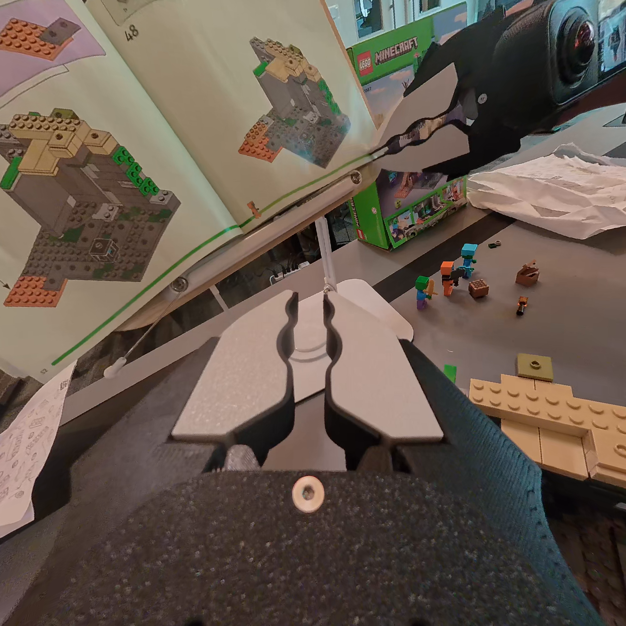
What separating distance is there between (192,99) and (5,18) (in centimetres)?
9.9

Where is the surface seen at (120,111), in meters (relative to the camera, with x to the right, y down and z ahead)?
(-0.129, -0.135, 0.176)

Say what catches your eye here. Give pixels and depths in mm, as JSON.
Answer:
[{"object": "green set box", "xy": [406, 210], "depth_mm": 430}, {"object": "gray table", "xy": [474, 332], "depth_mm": 290}, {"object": "white stand", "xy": [379, 305], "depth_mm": 362}, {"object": "instruction booklet", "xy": [189, 111], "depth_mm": 199}, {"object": "metal bar", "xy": [280, 226], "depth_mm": 226}, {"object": "tan lego build", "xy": [548, 416], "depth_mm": 131}]

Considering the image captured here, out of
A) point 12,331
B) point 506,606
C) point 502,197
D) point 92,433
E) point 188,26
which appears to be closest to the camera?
point 506,606

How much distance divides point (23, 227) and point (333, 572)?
0.242 m

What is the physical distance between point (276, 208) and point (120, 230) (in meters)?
0.117

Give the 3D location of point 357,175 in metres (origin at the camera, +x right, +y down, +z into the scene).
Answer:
(0.044, -0.135, 0.258)

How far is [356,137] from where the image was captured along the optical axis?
0.853 ft

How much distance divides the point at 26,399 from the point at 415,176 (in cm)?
257.8

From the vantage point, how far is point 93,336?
0.184 m

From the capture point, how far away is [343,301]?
0.117 meters

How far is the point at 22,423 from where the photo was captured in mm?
310

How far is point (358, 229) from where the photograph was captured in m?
0.497

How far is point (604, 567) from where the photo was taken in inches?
5.86

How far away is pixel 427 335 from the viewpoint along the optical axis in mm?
305

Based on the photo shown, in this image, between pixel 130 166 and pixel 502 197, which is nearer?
pixel 130 166

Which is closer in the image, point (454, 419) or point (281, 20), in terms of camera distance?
point (454, 419)

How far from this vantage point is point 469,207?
483mm
